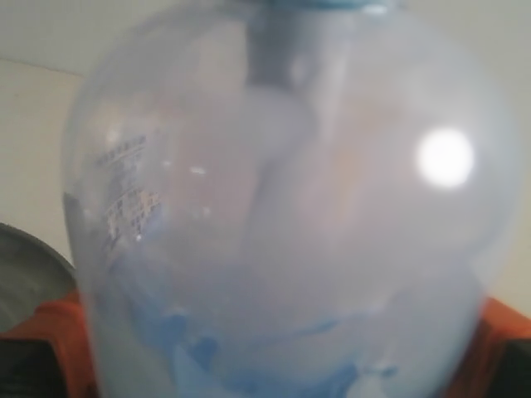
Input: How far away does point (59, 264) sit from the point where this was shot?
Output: around 25.1 centimeters
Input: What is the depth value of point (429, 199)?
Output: around 34.6 centimeters
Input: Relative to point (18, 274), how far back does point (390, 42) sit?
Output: around 15.6 centimeters
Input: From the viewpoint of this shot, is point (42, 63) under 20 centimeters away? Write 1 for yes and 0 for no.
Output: 0
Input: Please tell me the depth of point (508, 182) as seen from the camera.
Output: around 39.6 centimeters
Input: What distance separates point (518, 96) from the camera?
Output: around 43.3 centimeters
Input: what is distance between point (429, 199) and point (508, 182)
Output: around 11.0 centimeters
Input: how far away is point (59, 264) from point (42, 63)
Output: around 34.8 centimeters
